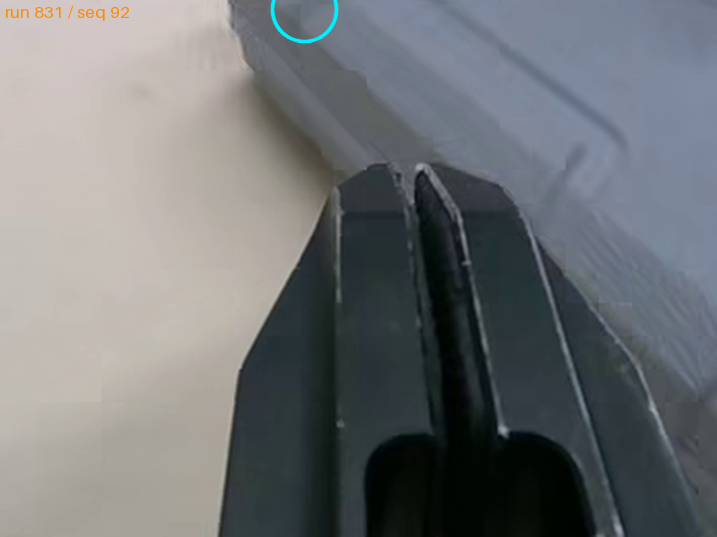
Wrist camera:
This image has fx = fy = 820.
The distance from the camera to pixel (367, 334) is 6.4cm.
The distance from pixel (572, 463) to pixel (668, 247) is 6.1cm.
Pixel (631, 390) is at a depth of 6.3cm.
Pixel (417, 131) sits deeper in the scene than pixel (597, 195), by 2.5cm.
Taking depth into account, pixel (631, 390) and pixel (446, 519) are 1.8cm apart.
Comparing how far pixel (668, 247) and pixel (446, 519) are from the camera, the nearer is pixel (446, 519).
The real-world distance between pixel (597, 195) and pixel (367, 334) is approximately 6.5cm.
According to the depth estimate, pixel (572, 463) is 5.8cm from the camera.
